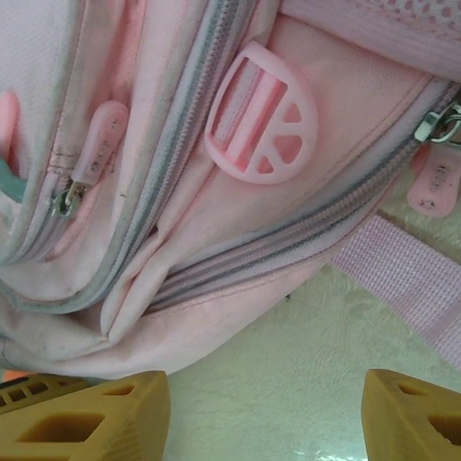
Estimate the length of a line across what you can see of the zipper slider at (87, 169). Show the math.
Physical size ~ 4.6 cm
Endpoints: (65, 218), (118, 102)
Apparent size = sqrt((118 - 65)**2 + (218 - 102)**2) = 128 px
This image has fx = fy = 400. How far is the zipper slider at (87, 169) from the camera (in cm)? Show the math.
Depth = focal length * physical size / apparent size = 400 * 4.6 / 128 = 14.4 cm
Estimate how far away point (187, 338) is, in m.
0.159
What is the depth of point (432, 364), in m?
0.135
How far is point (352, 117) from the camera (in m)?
0.103
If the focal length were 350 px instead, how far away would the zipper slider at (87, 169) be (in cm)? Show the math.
Depth = focal length * physical size / apparent size = 350 * 4.6 / 128 = 12.6 cm
